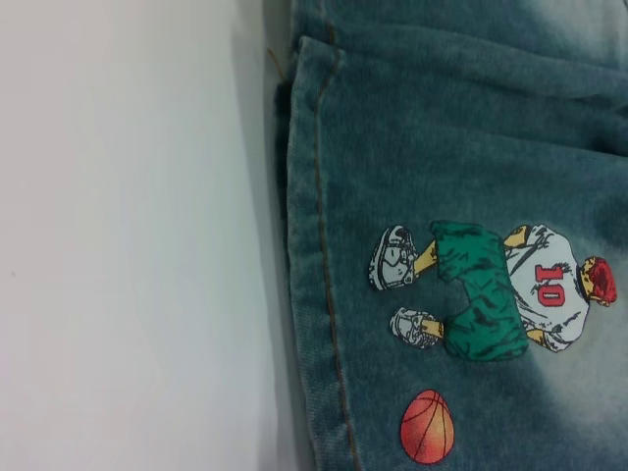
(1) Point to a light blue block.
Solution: I don't see the light blue block anywhere in the frame.
